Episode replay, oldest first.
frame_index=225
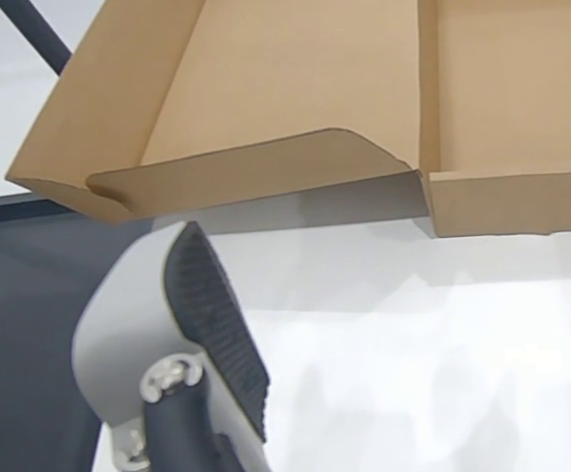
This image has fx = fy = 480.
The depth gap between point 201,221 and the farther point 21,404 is 0.194 m.
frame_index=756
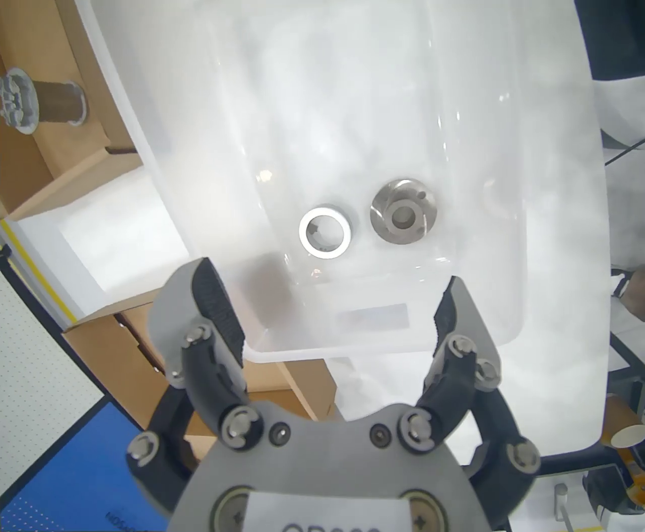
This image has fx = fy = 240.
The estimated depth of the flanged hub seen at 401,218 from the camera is 0.196 m.
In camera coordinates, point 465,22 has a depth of 0.151 m.
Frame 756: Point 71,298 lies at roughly 1.206 m from the camera.
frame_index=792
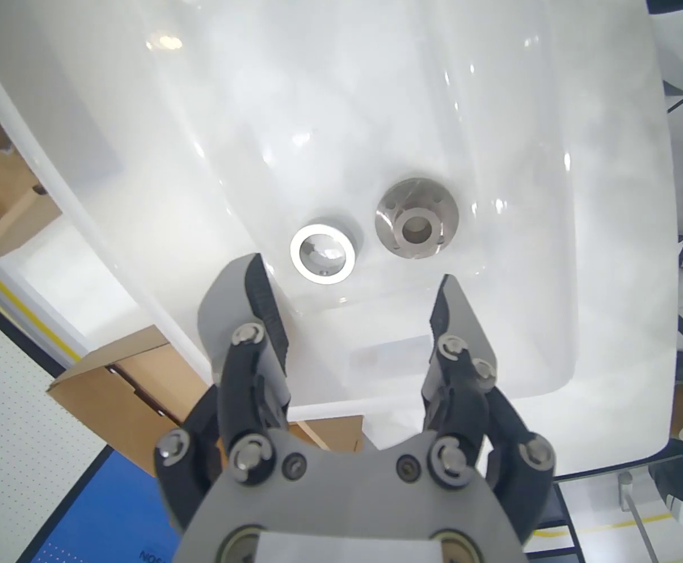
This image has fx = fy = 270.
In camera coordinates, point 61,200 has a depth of 0.118 m.
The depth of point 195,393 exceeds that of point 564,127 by 0.203 m.
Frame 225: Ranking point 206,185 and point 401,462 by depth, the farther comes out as point 206,185.
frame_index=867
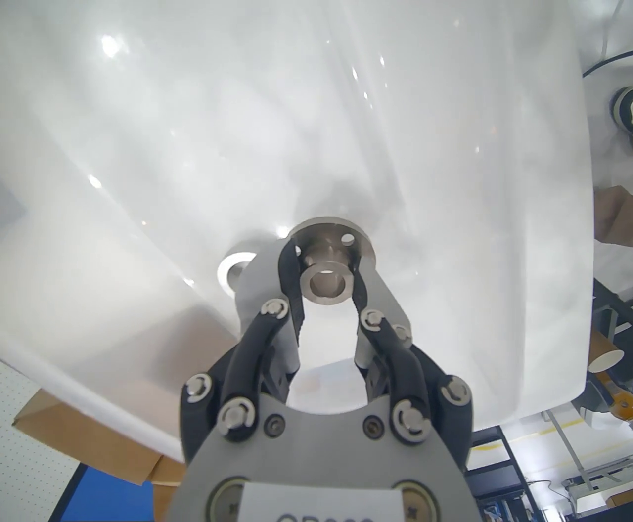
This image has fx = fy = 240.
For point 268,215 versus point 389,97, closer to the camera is point 389,97.
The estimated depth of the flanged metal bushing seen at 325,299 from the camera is 0.140 m.
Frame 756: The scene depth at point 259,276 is 0.228 m.
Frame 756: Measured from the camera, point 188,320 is 0.087 m away.
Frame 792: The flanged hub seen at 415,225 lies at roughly 0.170 m from the camera.
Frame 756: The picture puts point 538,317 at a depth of 0.225 m.
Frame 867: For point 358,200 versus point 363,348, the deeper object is point 358,200.
